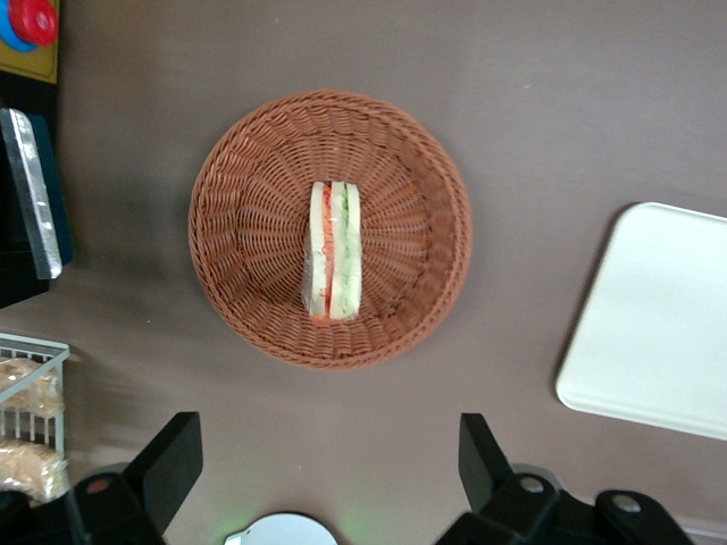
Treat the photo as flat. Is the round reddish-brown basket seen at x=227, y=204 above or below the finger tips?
The round reddish-brown basket seen at x=227, y=204 appears above the finger tips in the photo.
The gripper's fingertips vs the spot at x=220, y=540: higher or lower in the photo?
The gripper's fingertips are higher in the photo.
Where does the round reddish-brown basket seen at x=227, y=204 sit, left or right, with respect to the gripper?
Relative to my fingers, the round reddish-brown basket is on my left.
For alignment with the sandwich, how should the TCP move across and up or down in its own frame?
To center the sandwich on the tool axis, the gripper moves 0.020 m to the left and 0.031 m up.
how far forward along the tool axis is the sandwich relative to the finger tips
The sandwich lies ahead of the gripper tips, along the gripper axis, by 0.275 m.
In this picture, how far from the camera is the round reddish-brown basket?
The depth of the round reddish-brown basket is 0.483 m.
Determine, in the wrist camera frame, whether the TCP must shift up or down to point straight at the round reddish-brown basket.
Seen from the hand camera, aiming at the round reddish-brown basket calls for a shift up.
